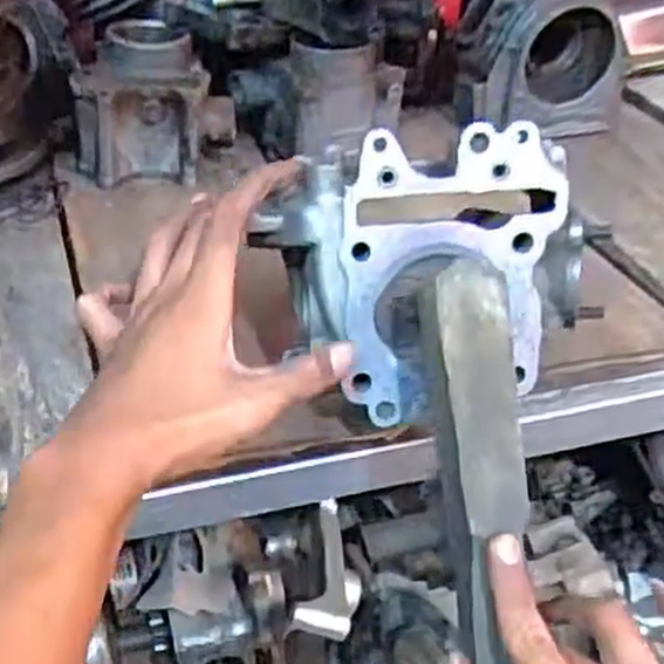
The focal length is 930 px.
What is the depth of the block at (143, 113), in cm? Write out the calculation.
Endpoints: (153, 19), (153, 178)
Actual size: about 12.2 cm
Size in the image = 178 - 19 = 159 px
Depth = focal length * actual size / size in the image = 930 * 12.2 / 159 = 71.4 cm
